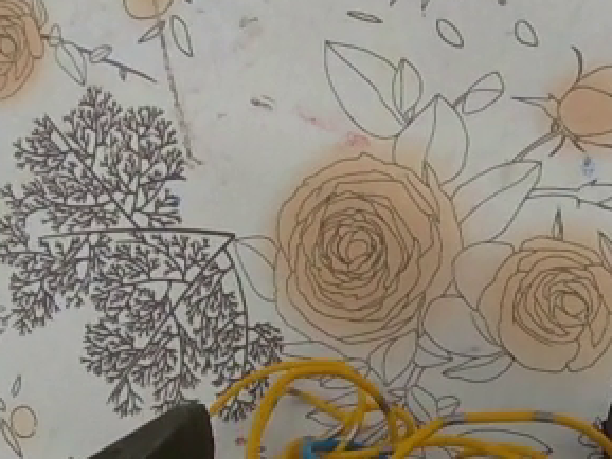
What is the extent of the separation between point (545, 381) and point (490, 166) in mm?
44

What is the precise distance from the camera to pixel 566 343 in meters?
0.154

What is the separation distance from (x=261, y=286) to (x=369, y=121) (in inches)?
1.63

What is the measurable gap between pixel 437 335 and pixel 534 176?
0.120ft

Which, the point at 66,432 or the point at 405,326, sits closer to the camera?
the point at 405,326

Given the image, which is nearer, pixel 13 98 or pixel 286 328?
pixel 286 328

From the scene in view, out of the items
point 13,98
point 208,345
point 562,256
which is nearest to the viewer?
point 562,256

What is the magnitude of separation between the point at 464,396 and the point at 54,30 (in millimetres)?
128

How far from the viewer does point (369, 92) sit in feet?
0.578

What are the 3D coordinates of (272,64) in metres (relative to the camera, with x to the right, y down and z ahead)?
(-0.007, -0.035, 0.186)

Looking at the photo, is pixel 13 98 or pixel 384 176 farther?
pixel 13 98

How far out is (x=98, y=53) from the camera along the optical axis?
0.666 feet

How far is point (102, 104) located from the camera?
201 millimetres

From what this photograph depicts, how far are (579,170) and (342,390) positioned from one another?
2.55 inches

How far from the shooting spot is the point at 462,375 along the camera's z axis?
161 millimetres

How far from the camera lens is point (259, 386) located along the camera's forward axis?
0.176 m

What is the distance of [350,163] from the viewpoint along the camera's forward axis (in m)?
0.176

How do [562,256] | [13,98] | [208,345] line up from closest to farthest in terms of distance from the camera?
[562,256]
[208,345]
[13,98]

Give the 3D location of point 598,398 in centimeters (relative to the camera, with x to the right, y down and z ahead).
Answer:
(5.5, 3.2, 15.0)

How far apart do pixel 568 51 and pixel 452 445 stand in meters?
0.080

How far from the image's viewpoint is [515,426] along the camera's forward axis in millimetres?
155

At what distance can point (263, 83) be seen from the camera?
0.186 meters

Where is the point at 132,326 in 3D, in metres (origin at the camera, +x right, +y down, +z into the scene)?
(-0.038, 0.022, 0.190)
